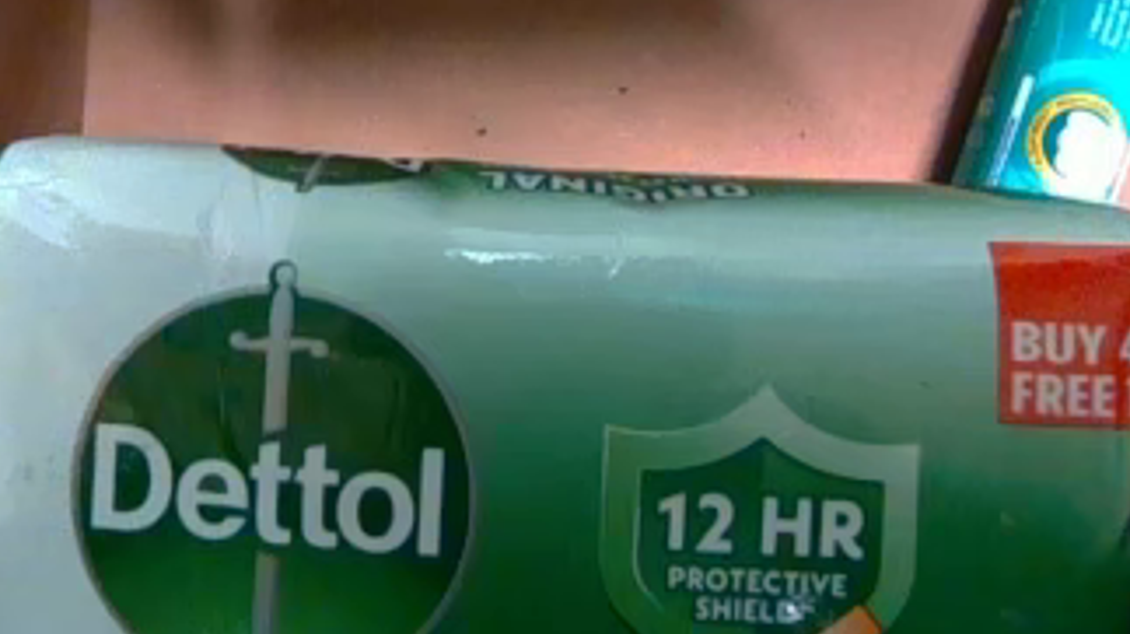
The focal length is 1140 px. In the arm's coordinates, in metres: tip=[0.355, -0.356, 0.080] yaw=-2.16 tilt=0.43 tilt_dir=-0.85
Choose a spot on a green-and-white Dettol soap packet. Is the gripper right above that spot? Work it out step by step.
Green-and-white Dettol soap packet: at (516, 478)
Spot straight below the gripper: (494, 562)
Error right in the image ≈ -0.001 m
Error up in the image ≈ 0.015 m
Image right, in the arm's axes = (cos(yaw), sin(yaw)) = (cos(-2.16), sin(-2.16)) = (-0.556, -0.831)
Image up, in the arm's axes = (-sin(yaw), cos(yaw)) = (0.831, -0.556)
Move = error right × image right + error up × image up = -0.001 × (-0.556, -0.831) + 0.015 × (0.831, -0.556) = (0.013, -0.008) m
New position = tip + move = (0.355, -0.356) + (0.013, -0.008) = (0.368, -0.364) m
Distance to move = √(0.013² + (-0.008)²) = 0.015 m
Lined up (within 0.02 m)? 0.015 < 0.02, so yes
